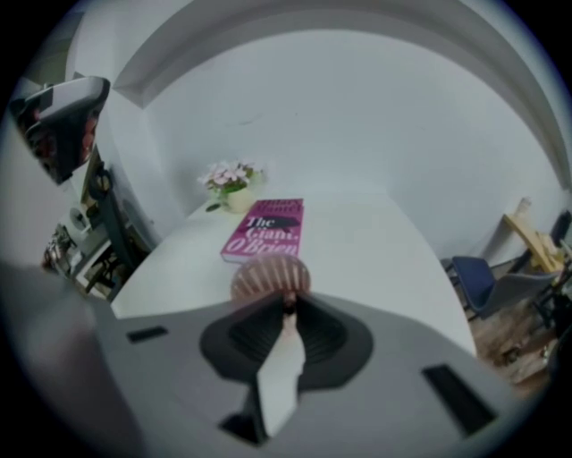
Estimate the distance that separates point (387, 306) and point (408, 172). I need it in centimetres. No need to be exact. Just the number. 49
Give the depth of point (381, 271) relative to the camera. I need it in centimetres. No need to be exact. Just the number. 23
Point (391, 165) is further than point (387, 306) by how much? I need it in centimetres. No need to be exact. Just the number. 21
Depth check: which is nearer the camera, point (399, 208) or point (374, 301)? point (374, 301)
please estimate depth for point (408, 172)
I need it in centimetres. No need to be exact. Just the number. 39
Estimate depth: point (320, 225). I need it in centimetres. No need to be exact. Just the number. 36
